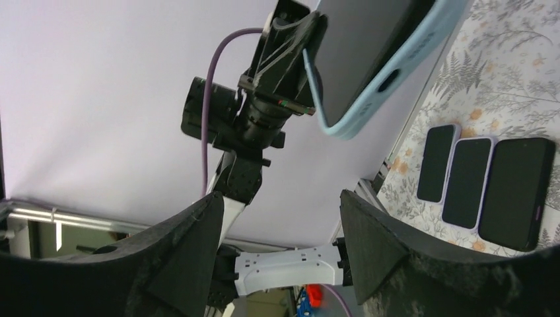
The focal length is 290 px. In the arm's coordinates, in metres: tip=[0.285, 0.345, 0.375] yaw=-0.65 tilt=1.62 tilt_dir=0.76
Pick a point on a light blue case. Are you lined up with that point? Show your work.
Light blue case: at (438, 23)
Where the gripper would land, going straight down: right of the picture
Error right in the picture ~ 0.097 m, ignoring height (the point only appears left of the landing spot because of the viewpoint)
Error up in the picture ~ 0.003 m
Picture right, in the arm's axes = (cos(yaw), sin(yaw)) = (cos(-0.65), sin(-0.65)) = (0.796, -0.605)
Picture up, in the arm's axes = (-sin(yaw), cos(yaw)) = (0.605, 0.796)
Move = error right * picture right + error up * picture up = 0.097 * (0.796, -0.605) + 0.003 * (0.605, 0.796) = (0.079, -0.056) m
Target = tip + move = (0.285, 0.345) + (0.079, -0.056) = (0.364, 0.289) m
Length of the move = sqrt(0.079**2 + (-0.056)**2) = 0.097 m
Lined up (within 0.02 m)? 0.097 >= 0.02, so no
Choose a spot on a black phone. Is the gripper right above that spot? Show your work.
Black phone: at (524, 155)
Where the gripper would land, going straight down: right of the picture
Error right in the picture ~ -0.026 m
Error up in the picture ~ 0.196 m
Picture right, in the arm's axes = (cos(yaw), sin(yaw)) = (cos(-0.65), sin(-0.65)) = (0.796, -0.605)
Picture up, in the arm's axes = (-sin(yaw), cos(yaw)) = (0.605, 0.796)
Move = error right * picture right + error up * picture up = -0.026 * (0.796, -0.605) + 0.196 * (0.605, 0.796) = (0.098, 0.172) m
Target = tip + move = (0.285, 0.345) + (0.098, 0.172) = (0.383, 0.517) m
Length of the move = sqrt(0.098**2 + 0.172**2) = 0.198 m
Lined up (within 0.02 m)? 0.198 >= 0.02, so no
